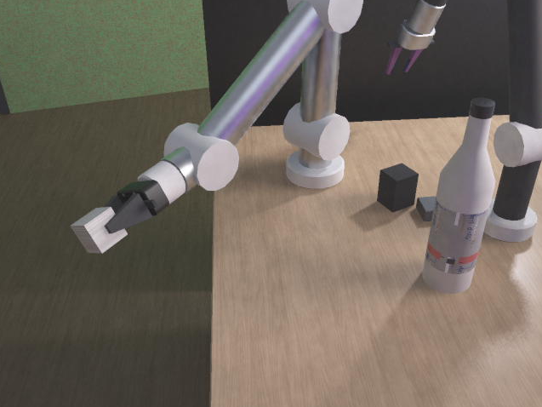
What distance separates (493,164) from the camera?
3.920ft

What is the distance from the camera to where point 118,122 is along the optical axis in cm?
284.8

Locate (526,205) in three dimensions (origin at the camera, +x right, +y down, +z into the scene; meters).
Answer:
(0.434, 0.004, 0.956)

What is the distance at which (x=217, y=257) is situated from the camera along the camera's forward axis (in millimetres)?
953

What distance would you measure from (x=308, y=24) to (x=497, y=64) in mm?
717

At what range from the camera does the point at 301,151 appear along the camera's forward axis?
1.121 metres

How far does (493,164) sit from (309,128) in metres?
0.424

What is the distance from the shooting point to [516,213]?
37.74 inches

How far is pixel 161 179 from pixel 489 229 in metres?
0.566

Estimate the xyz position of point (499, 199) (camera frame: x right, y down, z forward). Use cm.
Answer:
(39.3, -0.7, 96.6)

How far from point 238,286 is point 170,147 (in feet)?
0.876

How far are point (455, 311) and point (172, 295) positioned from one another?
3.704 feet

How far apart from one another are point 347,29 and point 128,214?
48.7 cm

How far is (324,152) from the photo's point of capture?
42.54 inches

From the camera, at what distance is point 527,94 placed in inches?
34.25

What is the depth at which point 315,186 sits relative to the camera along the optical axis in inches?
43.97

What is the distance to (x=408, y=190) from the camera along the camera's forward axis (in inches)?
41.10

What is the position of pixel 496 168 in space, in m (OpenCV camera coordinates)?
(0.474, -0.074, 1.183)
